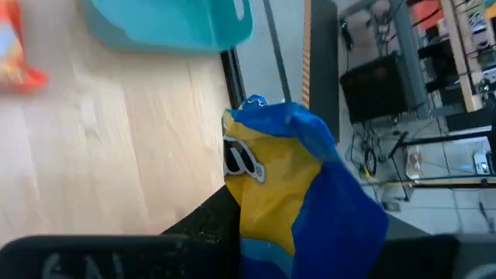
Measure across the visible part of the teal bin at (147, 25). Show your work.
Real span ≈ 19.6 cm
Opposite edges: (88, 26), (253, 26)
Span in pixels = 253 - 88 = 165 px
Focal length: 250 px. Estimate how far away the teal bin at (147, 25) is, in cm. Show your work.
Depth = focal length * real span / span in pixels = 250 * 19.6 / 165 = 29.7 cm
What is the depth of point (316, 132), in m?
0.06
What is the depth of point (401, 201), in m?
2.59
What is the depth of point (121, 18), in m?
0.31
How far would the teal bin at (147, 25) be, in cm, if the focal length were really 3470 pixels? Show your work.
Depth = focal length * real span / span in pixels = 3470 * 19.6 / 165 = 412.2 cm
